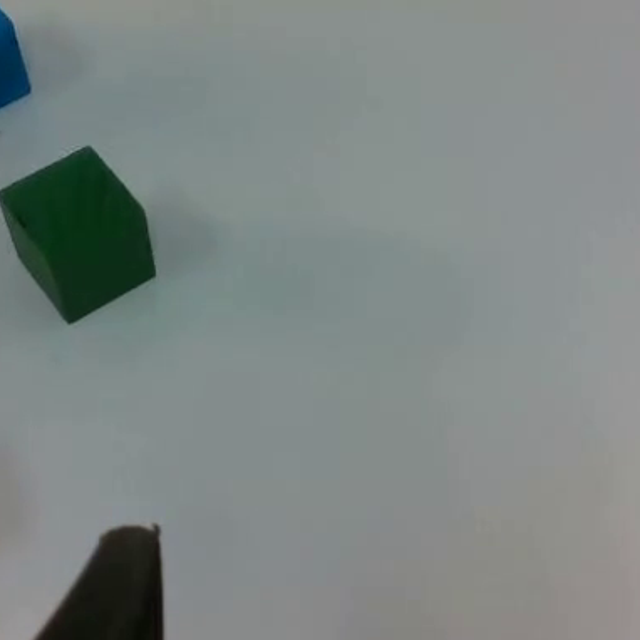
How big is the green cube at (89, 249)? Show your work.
Actual size ≈ 6.7 cm
Endpoints: (46, 166), (114, 297)
Size in pixels = √((114 − 46)² + (297 − 166)²) = 148 px
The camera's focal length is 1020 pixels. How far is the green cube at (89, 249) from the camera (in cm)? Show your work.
Depth = focal length × actual size ÷ size in pixels = 1020 × 6.7 ÷ 148 = 46.2 cm
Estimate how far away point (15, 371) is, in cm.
46.2
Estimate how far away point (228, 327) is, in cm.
47.0
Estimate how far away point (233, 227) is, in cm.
50.2
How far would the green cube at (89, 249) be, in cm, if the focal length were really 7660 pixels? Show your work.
Depth = focal length × actual size ÷ size in pixels = 7660 × 6.7 ÷ 148 = 346.8 cm
